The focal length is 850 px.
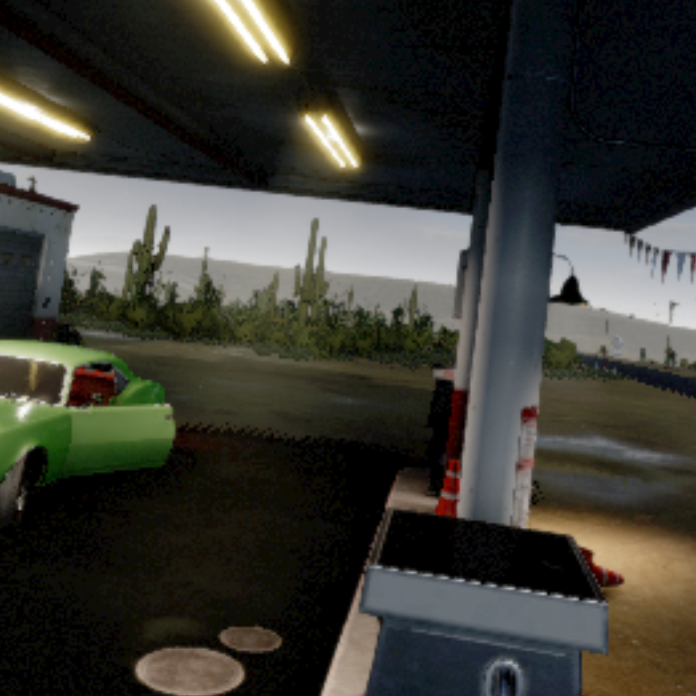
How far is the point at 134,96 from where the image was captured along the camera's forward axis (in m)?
7.94

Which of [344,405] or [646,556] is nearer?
[646,556]

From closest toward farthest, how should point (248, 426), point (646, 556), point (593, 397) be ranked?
point (646, 556), point (248, 426), point (593, 397)

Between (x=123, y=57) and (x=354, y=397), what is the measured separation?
16.7 metres

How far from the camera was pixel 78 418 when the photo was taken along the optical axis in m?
8.88

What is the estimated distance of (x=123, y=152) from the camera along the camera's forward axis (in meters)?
13.3

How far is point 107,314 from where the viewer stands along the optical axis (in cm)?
5237

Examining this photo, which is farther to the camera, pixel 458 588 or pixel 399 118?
pixel 399 118

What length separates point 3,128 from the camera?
1234 centimetres

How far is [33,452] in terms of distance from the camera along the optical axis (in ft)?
27.5

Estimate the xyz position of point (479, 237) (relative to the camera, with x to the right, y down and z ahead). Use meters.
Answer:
(1.50, -1.30, 9.60)

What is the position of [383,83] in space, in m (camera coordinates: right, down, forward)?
(0.31, -2.30, 7.06)

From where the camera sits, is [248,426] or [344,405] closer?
[248,426]

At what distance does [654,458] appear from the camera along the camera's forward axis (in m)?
17.6

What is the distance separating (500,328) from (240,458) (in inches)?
375

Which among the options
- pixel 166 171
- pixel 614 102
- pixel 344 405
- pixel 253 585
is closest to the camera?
pixel 614 102

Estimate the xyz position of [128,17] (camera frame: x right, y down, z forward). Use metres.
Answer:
(-1.64, -2.48, 6.03)

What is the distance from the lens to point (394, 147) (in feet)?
32.7

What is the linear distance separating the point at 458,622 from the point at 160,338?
41.5 meters

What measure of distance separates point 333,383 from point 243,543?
18624 millimetres

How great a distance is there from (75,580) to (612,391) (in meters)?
34.8

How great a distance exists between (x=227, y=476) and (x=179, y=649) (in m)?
5.27

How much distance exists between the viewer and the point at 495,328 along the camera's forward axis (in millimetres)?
3438
